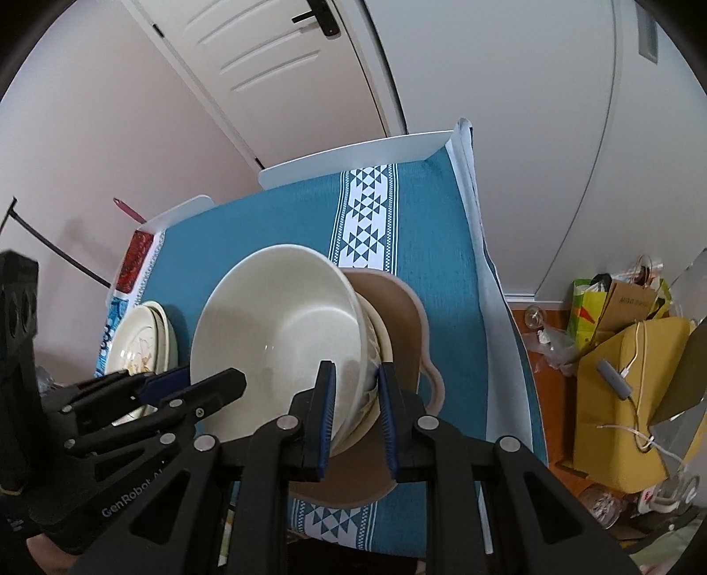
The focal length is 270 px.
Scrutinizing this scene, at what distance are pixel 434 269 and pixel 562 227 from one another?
1.606ft

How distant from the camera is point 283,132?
1117mm

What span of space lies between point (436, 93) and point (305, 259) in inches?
13.77

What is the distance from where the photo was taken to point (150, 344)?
272mm

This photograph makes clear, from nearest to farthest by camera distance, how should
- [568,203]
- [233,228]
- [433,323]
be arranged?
[433,323] → [233,228] → [568,203]

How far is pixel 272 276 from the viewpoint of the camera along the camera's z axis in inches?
5.93

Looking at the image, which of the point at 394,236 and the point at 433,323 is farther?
the point at 394,236

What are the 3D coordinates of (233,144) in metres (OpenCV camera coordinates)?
(-0.629, -0.826, 1.157)

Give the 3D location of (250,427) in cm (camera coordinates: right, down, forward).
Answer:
(-6.1, 7.5, 14.1)

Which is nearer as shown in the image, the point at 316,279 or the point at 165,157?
the point at 316,279

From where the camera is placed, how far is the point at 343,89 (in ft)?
2.85

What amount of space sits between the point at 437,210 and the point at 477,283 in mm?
83

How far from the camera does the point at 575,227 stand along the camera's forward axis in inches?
17.15

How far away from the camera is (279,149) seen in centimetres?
122.3

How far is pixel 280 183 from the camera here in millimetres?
332

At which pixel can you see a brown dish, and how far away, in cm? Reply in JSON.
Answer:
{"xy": [398, 319], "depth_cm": 15.7}

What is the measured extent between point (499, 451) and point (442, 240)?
0.19m

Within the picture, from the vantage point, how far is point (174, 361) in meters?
0.25
